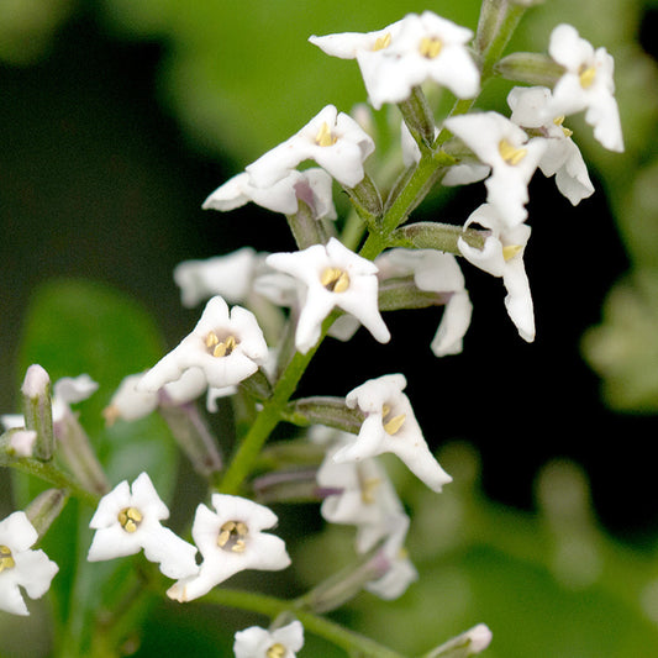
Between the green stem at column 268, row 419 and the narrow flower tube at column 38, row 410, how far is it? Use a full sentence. The narrow flower tube at column 38, row 410 and the green stem at column 268, row 419 sit about 1.3 centimetres from each other.
